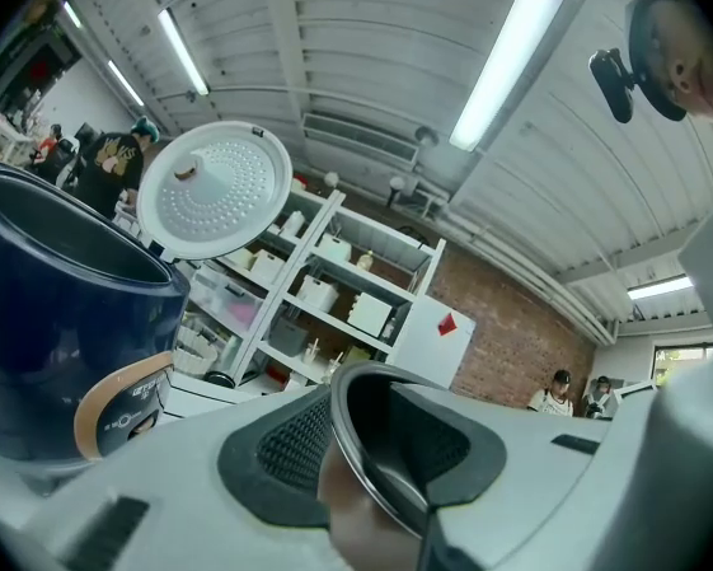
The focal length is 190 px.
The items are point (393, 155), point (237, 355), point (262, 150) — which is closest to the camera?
point (262, 150)

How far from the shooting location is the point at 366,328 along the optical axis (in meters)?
1.319

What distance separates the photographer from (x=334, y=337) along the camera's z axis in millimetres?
1823

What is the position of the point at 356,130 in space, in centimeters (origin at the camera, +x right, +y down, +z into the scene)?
(-0.6, -143.5, 149.4)

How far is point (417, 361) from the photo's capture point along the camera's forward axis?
1.284m

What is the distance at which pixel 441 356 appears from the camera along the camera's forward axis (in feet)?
4.239

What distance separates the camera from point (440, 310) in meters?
1.360

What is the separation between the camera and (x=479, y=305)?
195.5 centimetres

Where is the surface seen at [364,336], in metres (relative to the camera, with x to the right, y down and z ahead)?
(0.052, 0.350, 1.283)

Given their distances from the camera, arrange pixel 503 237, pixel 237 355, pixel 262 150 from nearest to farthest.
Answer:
pixel 262 150 → pixel 237 355 → pixel 503 237

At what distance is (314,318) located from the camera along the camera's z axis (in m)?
1.855

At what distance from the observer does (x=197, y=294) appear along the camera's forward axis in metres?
1.261

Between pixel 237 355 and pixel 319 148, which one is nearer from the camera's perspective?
pixel 237 355

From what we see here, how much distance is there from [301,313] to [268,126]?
8.497ft

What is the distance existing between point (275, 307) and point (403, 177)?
1629mm

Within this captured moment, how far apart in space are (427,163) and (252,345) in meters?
2.292

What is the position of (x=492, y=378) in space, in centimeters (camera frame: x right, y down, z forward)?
(156.1, 106.4, 178.2)

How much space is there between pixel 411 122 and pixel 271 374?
8.814 feet

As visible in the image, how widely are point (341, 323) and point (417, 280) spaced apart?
1007 mm

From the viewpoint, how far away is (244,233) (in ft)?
0.793

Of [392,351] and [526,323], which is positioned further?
[526,323]

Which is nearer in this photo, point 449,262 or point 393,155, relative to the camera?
point 393,155

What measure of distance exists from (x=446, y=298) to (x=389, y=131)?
5.972ft
